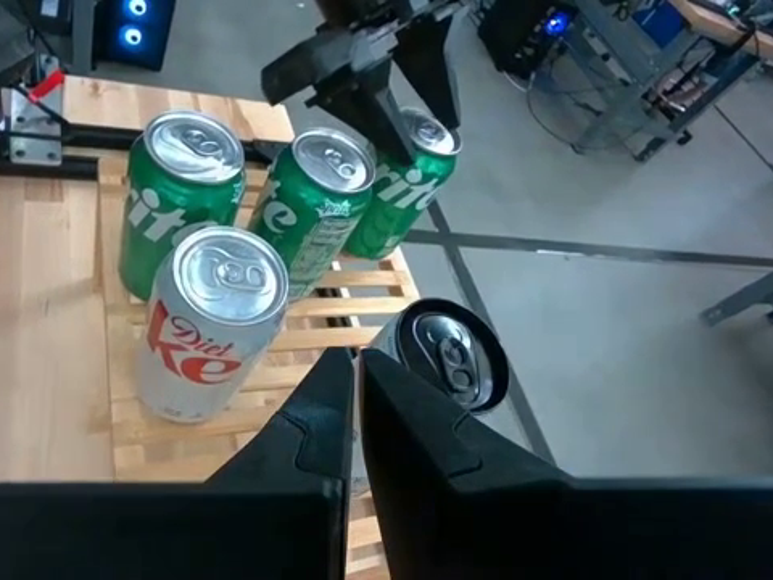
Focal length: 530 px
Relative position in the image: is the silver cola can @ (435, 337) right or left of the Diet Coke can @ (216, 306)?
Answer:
right
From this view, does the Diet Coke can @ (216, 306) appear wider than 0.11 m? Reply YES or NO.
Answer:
NO
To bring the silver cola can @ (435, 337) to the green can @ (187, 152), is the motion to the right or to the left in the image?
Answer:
left
